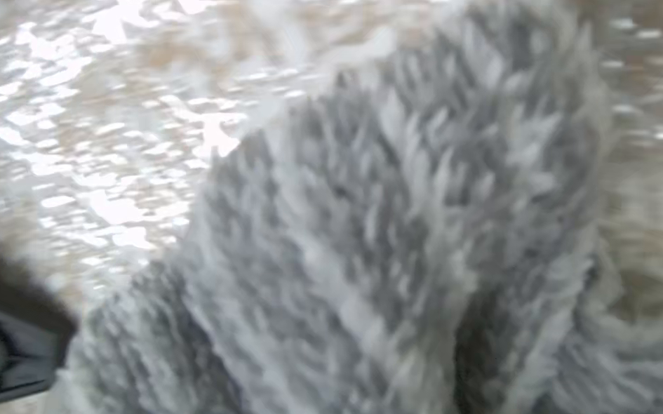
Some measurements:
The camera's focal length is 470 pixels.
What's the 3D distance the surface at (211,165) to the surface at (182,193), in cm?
It's about 0.9 centimeters.
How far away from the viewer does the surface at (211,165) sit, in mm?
Around 102 millimeters.
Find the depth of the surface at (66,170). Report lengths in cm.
I'd say 11.2 centimeters.
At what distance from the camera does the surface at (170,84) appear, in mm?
Approximately 98 millimeters.
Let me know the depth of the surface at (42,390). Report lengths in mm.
I'd say 121 millimeters.
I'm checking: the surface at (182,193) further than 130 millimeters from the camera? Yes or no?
no
